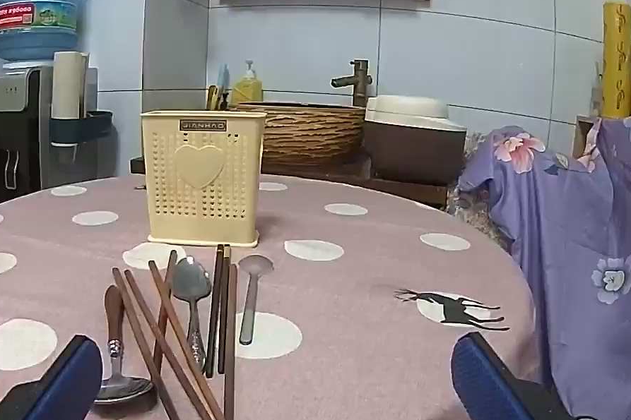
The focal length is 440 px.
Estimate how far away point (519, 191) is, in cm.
81.1
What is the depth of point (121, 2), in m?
1.065
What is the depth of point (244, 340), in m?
0.318
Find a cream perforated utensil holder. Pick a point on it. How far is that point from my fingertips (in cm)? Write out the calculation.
Where the fingertips would meet: pixel (279, 333), depth ~ 12.9 cm
Cream perforated utensil holder: pixel (201, 157), depth ~ 48.1 cm
Ahead = object depth - fingertip depth = 48.1 - 12.9 = 35.2 cm
Right of the fingertips ~ -8.4 cm
Down from the fingertips ~ -10.0 cm
Straight-line distance = sqrt(ahead**2 + right**2 + down**2) = sqrt(35.2**2 + (-8.4)**2 + (-10.0)**2) = 37.5 cm
